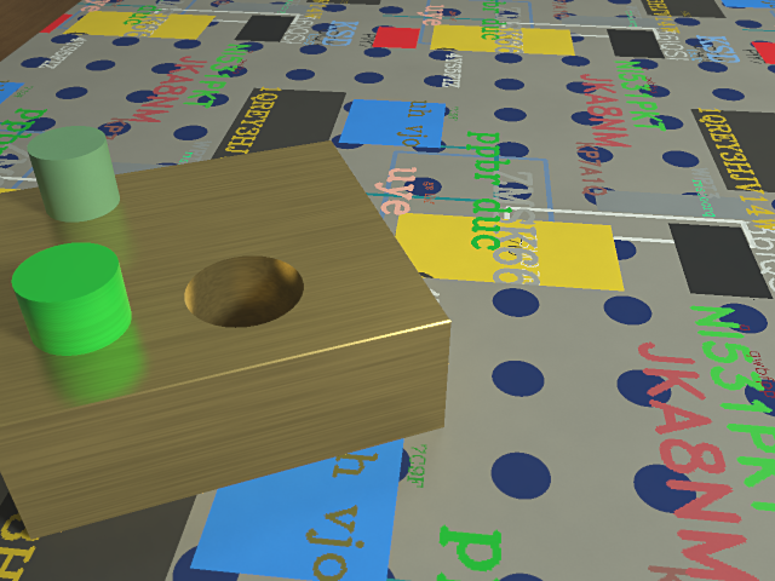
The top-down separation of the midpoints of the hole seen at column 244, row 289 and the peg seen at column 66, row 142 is 9.8 centimeters.
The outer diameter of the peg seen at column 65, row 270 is 3.3 centimeters.
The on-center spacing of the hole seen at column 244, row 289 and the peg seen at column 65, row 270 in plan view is 5.7 centimeters.
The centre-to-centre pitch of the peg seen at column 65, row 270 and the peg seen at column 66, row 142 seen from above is 8.3 centimeters.
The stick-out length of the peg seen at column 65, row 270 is 2.2 centimeters.
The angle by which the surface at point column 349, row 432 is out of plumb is 0°.
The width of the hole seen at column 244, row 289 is 4.3 centimeters.
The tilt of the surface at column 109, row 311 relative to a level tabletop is 90°.
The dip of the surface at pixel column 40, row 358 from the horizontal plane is 1°.
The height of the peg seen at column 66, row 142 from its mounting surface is 2.9 centimeters.
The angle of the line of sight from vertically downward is 53°.
